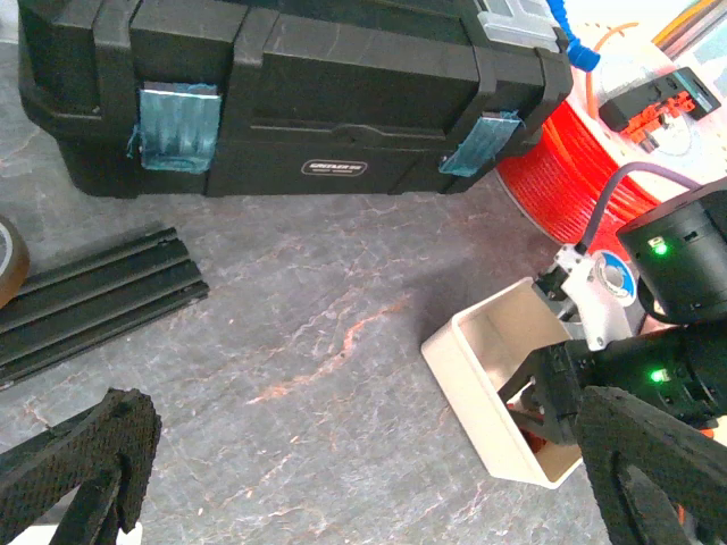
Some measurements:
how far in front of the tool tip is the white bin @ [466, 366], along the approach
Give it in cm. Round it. 22 centimeters
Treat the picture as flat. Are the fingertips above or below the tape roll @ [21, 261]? Below
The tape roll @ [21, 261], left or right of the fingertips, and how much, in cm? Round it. Left by 24 centimeters
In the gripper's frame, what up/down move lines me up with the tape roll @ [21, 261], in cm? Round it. Down by 4 centimeters
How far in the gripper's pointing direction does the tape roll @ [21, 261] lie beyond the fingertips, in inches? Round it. 8 inches
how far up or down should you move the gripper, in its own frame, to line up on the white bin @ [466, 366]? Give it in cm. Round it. Down by 15 centimeters
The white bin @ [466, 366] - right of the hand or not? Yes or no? Yes
